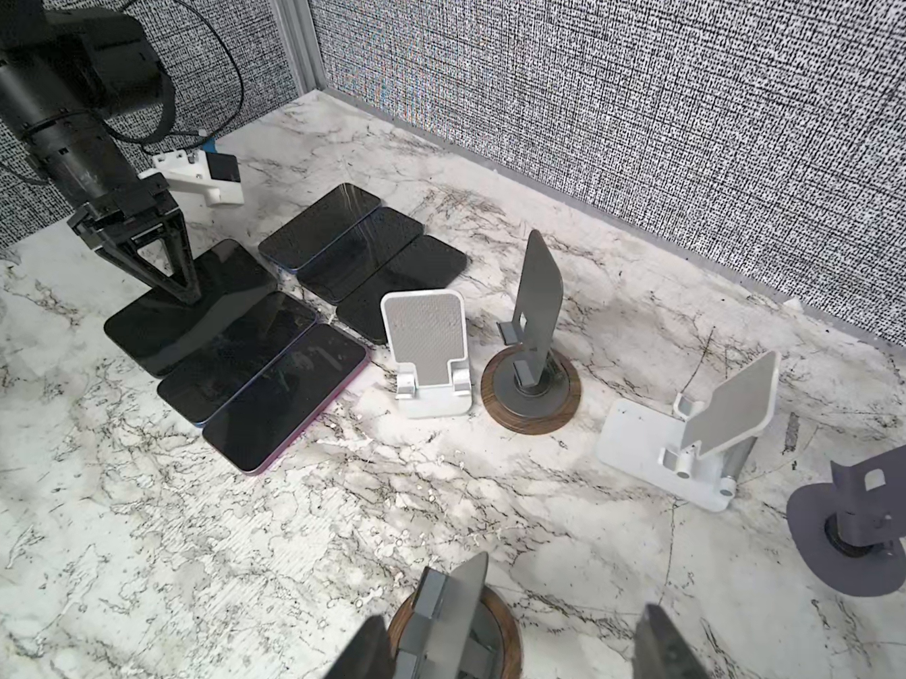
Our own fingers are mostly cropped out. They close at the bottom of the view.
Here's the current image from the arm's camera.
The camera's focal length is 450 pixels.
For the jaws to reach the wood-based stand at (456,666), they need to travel 1 cm to the left, 9 cm down and 5 cm forward.
